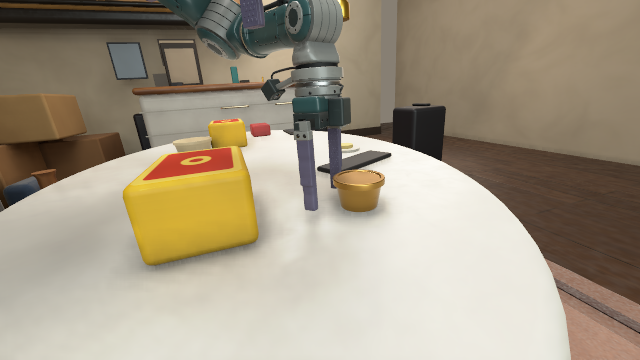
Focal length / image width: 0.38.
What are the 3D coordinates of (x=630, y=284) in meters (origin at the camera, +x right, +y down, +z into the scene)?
(0.950, 0.320, 0.798)

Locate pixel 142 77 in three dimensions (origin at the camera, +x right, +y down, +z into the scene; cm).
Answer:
(-182.7, -105.5, 268.4)

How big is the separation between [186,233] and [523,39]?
3.19m

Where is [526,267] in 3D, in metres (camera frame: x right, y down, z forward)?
(0.187, 0.079, 0.237)

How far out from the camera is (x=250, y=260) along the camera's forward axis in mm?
274

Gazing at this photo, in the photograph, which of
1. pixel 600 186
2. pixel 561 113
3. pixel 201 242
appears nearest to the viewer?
pixel 201 242

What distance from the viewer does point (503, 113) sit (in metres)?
2.65

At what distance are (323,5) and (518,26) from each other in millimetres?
3028

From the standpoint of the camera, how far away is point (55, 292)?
0.803 feet

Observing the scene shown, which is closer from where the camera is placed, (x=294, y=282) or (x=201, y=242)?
(x=294, y=282)

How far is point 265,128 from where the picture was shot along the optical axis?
1.16 metres

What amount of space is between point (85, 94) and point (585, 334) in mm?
3867

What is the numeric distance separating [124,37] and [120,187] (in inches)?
117.88

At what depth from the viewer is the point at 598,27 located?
6.241ft

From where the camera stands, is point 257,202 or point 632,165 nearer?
point 257,202

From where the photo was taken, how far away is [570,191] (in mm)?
1480

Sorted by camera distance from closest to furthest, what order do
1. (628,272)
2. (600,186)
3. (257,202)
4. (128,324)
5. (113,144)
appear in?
(128,324) → (257,202) → (628,272) → (600,186) → (113,144)

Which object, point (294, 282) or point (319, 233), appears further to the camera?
point (319, 233)

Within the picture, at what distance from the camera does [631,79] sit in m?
1.79

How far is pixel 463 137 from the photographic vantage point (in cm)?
315.8

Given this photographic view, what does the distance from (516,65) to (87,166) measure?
3981mm

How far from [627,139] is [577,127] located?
30.7cm

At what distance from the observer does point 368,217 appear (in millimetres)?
350
